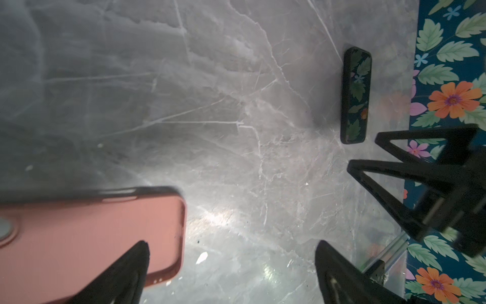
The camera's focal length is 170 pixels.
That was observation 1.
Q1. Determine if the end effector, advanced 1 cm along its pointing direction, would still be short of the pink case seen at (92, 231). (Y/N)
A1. Y

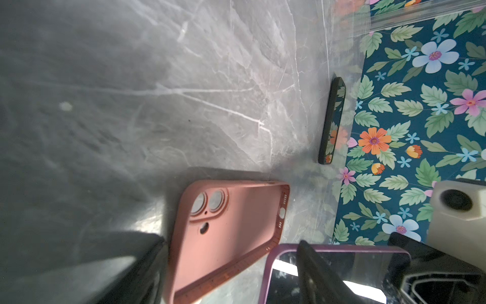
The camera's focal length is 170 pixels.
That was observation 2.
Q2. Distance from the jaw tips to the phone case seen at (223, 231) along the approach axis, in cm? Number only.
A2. 3.1

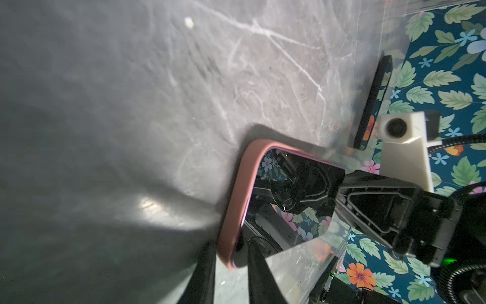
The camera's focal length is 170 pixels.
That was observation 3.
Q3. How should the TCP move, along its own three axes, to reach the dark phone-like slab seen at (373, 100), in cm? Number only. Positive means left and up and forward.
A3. (-24.3, 3.5, 23.0)

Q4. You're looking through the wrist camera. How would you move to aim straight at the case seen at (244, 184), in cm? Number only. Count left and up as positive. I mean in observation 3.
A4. (-0.7, 3.3)

